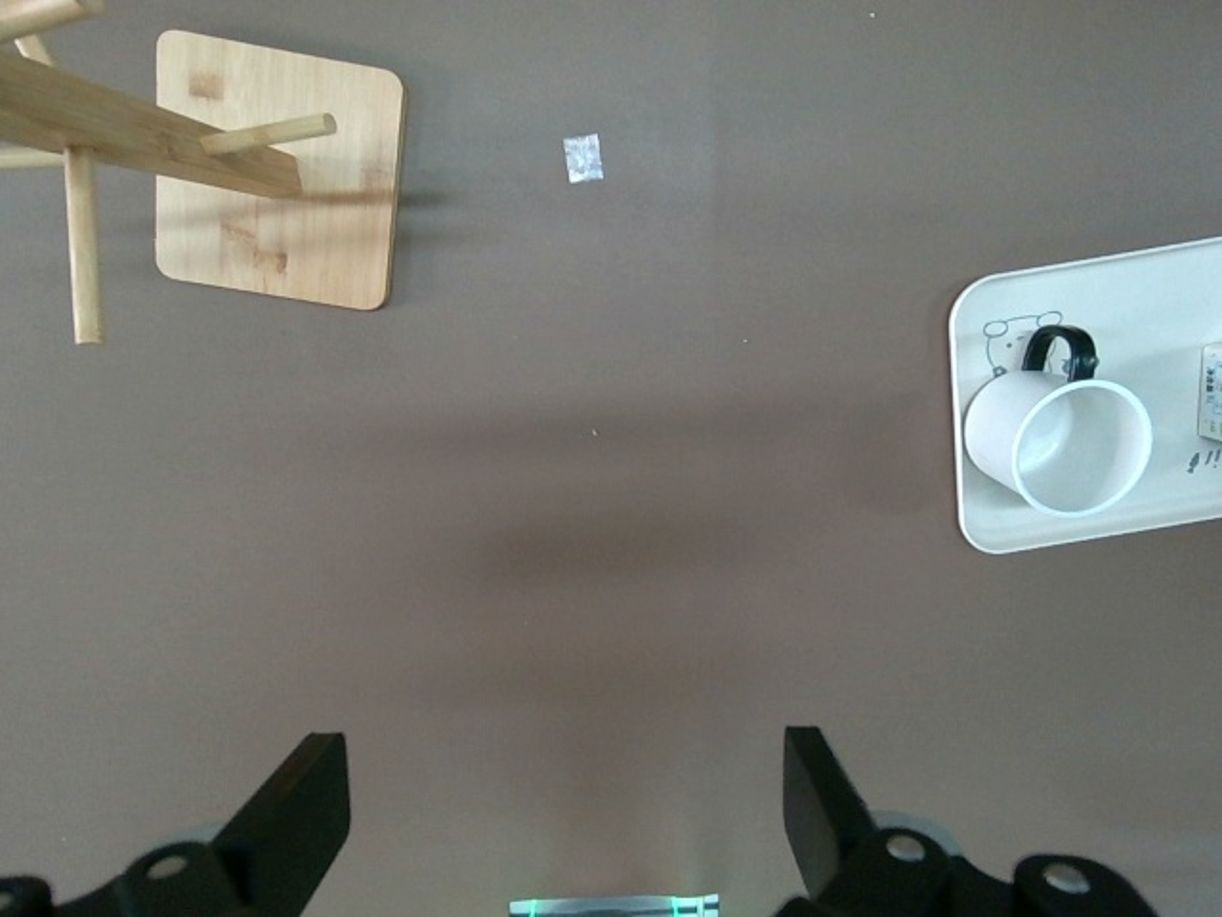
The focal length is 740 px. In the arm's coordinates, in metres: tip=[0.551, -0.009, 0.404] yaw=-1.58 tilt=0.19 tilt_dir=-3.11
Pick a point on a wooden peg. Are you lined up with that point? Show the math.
Wooden peg: at (316, 125)
Spot straight below the gripper: (597, 401)
Error right in the picture ≈ -0.130 m
Error up in the picture ≈ 0.169 m
Picture right, in the arm's axes = (cos(yaw), sin(yaw)) = (cos(-1.58), sin(-1.58)) = (-0.009, -1.000)
Picture up, in the arm's axes = (-sin(yaw), cos(yaw)) = (1.000, -0.009)
Move = error right × picture right + error up × picture up = -0.130 × (-0.009, -1.000) + 0.169 × (1.000, -0.009) = (0.170, 0.128) m
New position = tip + move = (0.551, -0.009) + (0.170, 0.128) = (0.721, 0.119) m
Distance to move = √(0.170² + 0.128²) = 0.213 m
Lined up (within 0.02 m)? 0.213 ≥ 0.02, so no
